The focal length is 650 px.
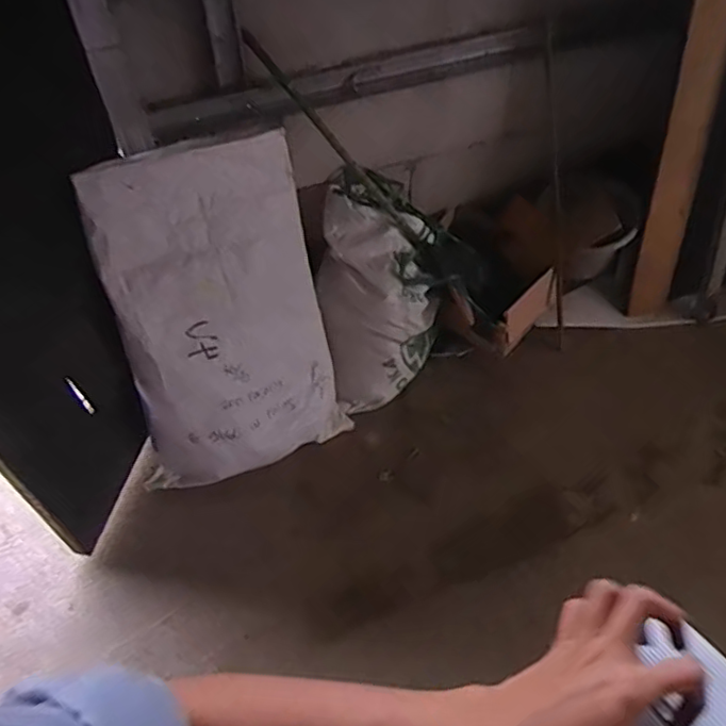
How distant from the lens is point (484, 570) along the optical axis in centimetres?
141.1

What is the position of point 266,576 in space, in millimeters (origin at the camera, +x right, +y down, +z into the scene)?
(-213, 472, 1434)

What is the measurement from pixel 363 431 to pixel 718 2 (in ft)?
3.987

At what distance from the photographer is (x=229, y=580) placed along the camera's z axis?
56.35 inches

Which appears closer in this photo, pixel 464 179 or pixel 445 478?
pixel 445 478

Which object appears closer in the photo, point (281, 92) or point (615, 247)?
point (281, 92)

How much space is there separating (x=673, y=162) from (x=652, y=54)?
0.270 meters

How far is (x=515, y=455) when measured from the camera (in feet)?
4.926

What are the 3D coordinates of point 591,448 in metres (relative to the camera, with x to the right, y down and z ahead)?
(0.527, 0.198, 1.496)

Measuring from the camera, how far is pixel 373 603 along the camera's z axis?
139.0cm

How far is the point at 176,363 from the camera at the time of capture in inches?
53.06

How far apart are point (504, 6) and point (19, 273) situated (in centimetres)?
120.2

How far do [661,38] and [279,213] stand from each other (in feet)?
3.391

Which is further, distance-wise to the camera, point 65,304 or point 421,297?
point 421,297

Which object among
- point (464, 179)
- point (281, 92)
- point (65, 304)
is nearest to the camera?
point (65, 304)

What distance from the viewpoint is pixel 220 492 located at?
1497 millimetres

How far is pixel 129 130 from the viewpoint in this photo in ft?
4.478

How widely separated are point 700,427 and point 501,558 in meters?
0.559

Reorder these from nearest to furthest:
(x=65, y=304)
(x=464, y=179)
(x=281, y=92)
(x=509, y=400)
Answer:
(x=65, y=304) < (x=281, y=92) < (x=509, y=400) < (x=464, y=179)

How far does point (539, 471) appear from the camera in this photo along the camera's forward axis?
1479 millimetres

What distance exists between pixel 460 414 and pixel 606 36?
986 mm

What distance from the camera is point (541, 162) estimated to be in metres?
1.774

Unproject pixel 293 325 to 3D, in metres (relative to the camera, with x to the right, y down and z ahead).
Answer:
(-0.152, -0.082, 1.411)
